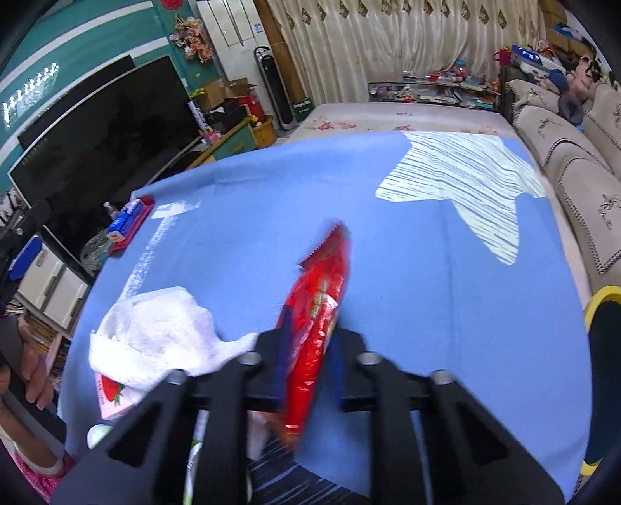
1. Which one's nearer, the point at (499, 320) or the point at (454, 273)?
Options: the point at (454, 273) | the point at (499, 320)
the point at (499, 320)
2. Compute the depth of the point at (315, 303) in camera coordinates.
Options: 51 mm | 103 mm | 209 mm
103 mm
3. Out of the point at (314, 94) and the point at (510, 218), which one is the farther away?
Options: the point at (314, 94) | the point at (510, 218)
the point at (314, 94)
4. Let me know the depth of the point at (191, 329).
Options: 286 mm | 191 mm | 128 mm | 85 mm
128 mm
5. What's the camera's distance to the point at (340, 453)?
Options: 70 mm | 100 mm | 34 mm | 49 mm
100 mm
